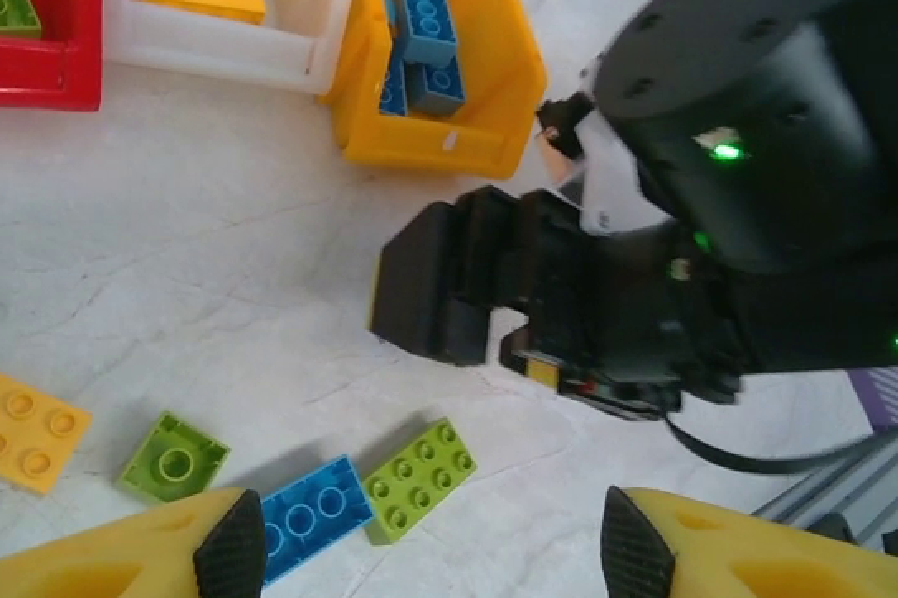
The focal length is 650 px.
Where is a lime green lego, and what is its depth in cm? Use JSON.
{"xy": [417, 478], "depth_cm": 31.5}
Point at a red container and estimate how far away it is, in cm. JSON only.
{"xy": [50, 70], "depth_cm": 26.8}
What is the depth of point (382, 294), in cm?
26.0
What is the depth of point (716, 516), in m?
0.078
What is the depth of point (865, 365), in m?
0.176
